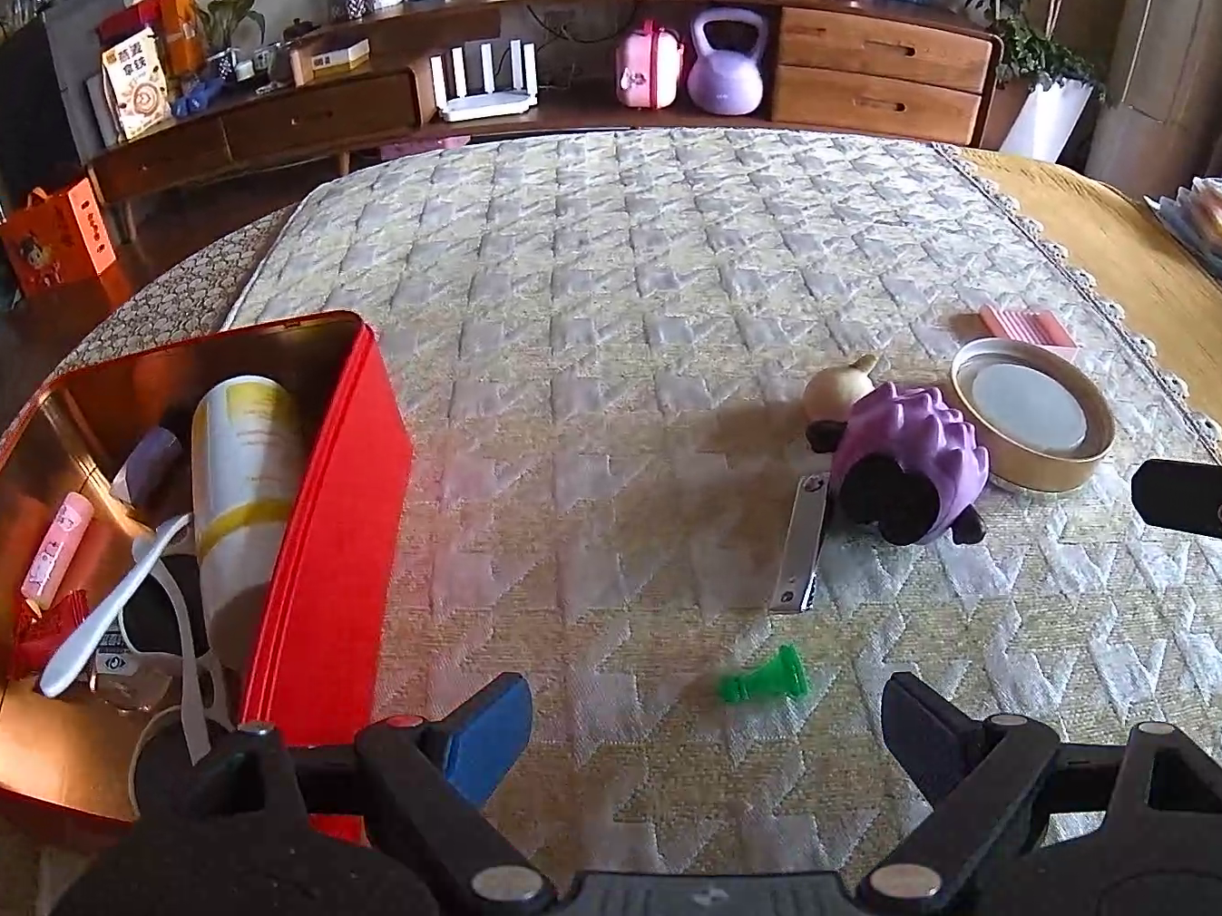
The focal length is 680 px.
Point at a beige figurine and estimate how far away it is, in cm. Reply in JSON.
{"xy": [838, 386], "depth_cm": 24.7}
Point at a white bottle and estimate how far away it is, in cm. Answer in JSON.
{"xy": [244, 480], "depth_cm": 16.9}
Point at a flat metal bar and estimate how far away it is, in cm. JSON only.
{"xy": [802, 543], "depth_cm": 22.2}
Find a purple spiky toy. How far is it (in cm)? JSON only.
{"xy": [906, 462], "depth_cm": 20.4}
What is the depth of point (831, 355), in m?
0.297
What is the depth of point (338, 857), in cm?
5.8
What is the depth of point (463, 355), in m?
0.289
